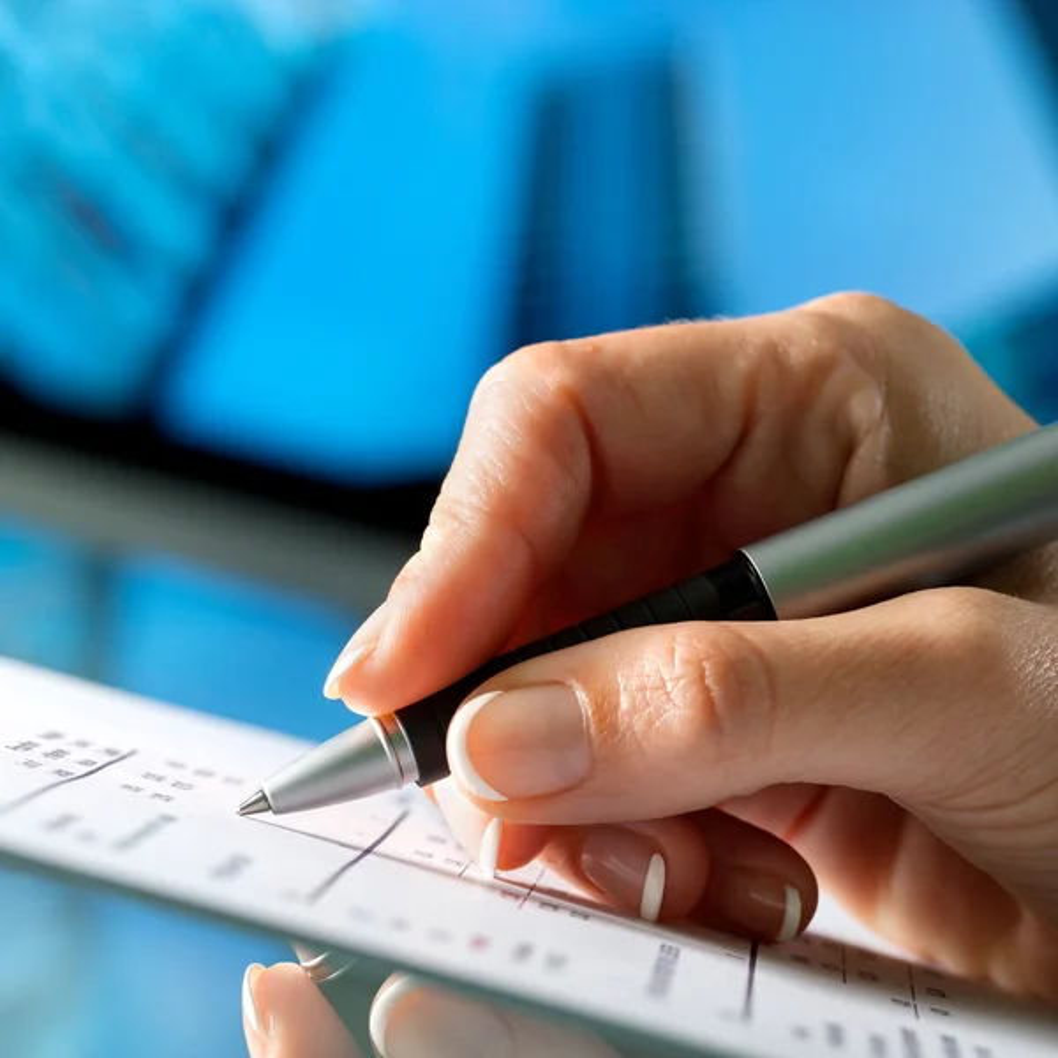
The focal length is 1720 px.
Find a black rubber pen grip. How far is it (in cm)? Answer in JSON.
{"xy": [644, 610], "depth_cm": 15.7}
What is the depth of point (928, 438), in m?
0.183
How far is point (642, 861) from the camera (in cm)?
15.7
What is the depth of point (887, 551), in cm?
15.7
